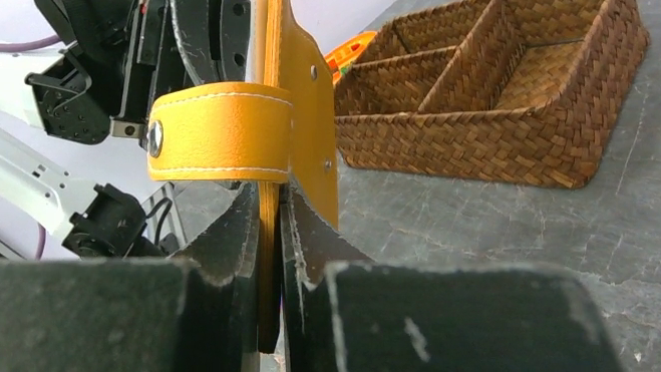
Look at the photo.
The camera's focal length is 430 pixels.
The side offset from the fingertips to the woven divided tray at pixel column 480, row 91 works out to 198 mm to the right.
